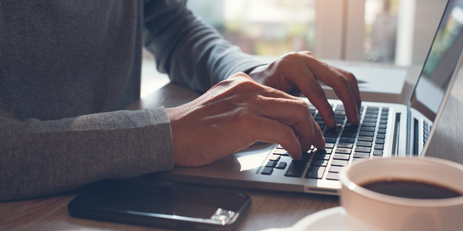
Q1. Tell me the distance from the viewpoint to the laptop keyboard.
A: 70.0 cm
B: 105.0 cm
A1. B

